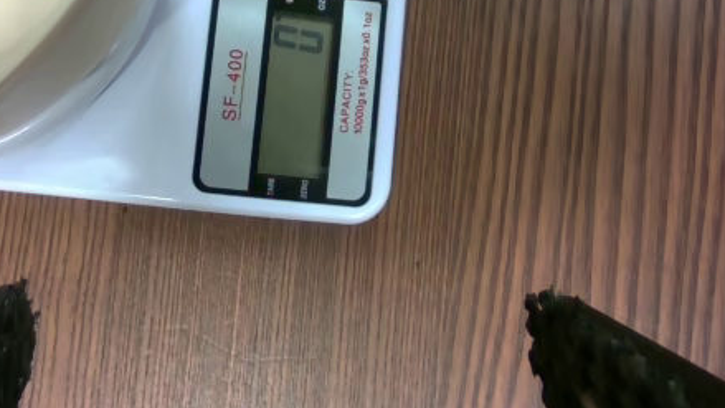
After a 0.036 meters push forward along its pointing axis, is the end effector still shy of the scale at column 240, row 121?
Yes
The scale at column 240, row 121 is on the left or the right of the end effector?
Pretty sure it's left.
